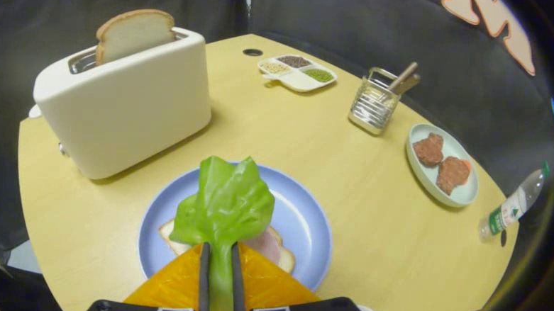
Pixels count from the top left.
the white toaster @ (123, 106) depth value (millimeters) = 200
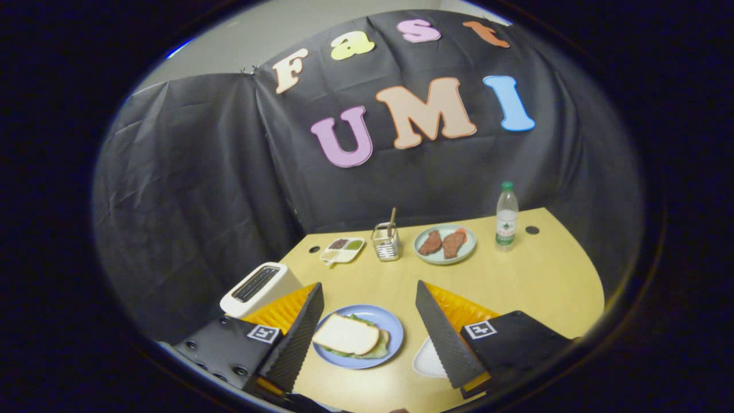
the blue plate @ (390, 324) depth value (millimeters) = 344
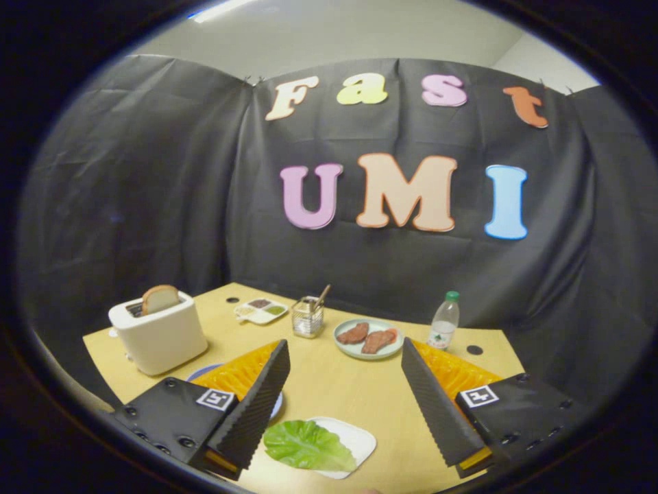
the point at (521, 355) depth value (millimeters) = 514
